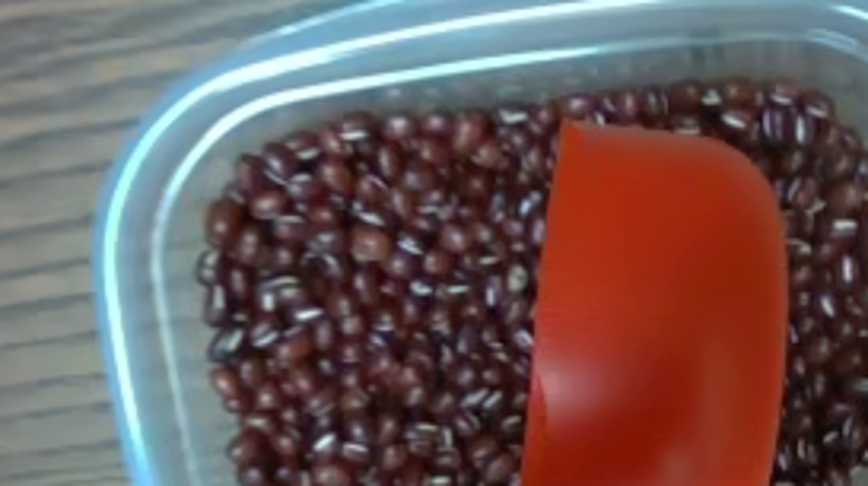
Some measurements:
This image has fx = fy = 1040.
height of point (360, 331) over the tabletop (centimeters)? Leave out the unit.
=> 4.3
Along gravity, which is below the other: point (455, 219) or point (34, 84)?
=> point (34, 84)
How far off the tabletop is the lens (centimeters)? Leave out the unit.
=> 25.1
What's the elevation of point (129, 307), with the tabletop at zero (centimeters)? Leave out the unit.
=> 7.2
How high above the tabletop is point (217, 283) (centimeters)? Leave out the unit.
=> 5.3
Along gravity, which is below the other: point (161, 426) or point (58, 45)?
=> point (58, 45)
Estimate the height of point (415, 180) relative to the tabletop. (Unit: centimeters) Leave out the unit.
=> 4.0
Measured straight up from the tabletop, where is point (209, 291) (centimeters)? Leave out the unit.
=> 5.4
